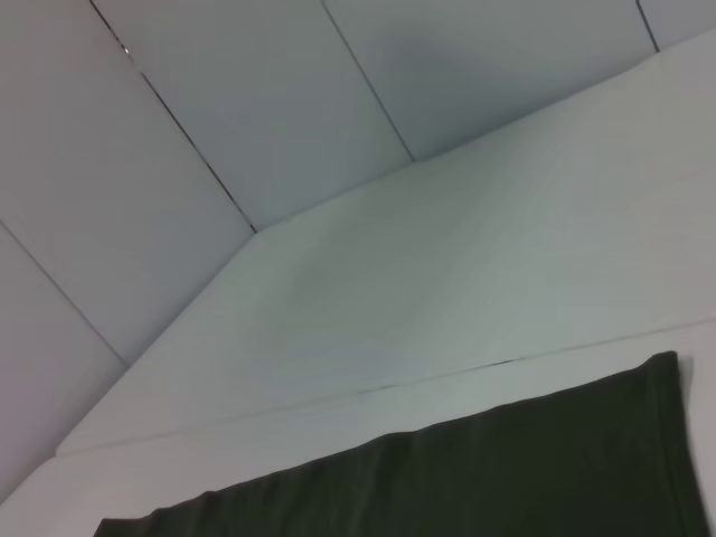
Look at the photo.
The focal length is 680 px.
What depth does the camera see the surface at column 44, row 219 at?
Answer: About 1.047 m
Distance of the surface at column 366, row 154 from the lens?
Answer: About 1.131 m
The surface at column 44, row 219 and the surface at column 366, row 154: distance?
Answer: About 0.513 m
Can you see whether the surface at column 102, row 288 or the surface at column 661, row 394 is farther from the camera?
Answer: The surface at column 102, row 288
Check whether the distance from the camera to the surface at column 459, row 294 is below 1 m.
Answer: Yes
